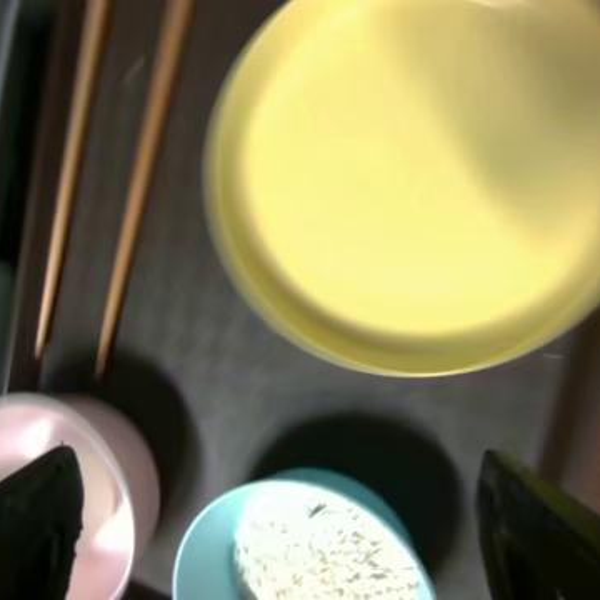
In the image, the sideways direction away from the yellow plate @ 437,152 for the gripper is left.
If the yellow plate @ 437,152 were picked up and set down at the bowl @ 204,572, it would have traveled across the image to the left.
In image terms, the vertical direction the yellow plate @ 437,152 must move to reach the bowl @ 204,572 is down.
